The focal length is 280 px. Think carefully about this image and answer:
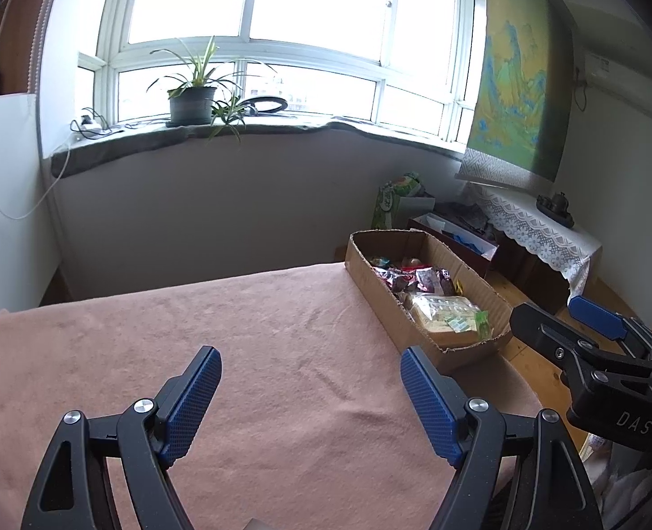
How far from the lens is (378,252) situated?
0.473m

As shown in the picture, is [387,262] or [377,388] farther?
[387,262]

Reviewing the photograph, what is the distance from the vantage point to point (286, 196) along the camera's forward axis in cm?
82.2

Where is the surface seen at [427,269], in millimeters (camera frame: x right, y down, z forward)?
(158, 6, 411)

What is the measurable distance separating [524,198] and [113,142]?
1.768 m

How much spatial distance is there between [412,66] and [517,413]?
2028 millimetres

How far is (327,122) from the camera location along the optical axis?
0.759 metres

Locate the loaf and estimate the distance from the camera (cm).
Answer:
[444, 313], 33.0 cm

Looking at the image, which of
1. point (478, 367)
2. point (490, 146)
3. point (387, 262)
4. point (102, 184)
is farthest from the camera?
point (490, 146)

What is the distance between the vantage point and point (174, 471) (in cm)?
15.8

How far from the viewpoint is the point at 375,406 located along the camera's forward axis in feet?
0.826

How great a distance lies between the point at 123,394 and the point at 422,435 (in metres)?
0.310

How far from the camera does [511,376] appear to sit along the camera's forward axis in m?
0.289

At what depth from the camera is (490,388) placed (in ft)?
0.906

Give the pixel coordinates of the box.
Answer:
(379, 291)

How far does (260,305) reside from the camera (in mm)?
359

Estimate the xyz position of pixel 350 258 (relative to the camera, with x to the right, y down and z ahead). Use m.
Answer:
(0.038, -0.010, 0.429)

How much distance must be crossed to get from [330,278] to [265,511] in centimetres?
33.5

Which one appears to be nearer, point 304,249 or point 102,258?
point 102,258
